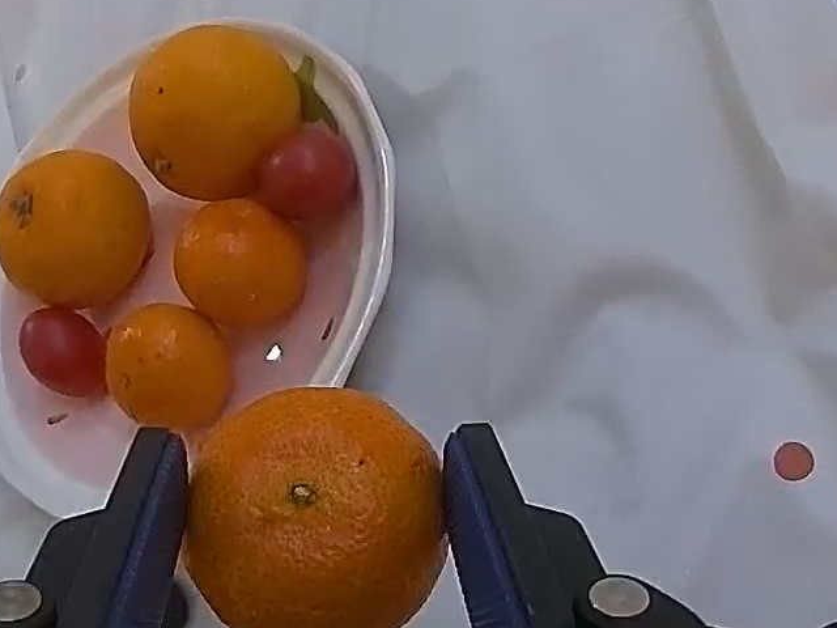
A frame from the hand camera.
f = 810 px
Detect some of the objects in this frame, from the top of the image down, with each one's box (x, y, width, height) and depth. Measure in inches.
1. red grape: [258, 124, 99, 97]; 10.0 in
2. red grape: [18, 307, 88, 92]; 11.3 in

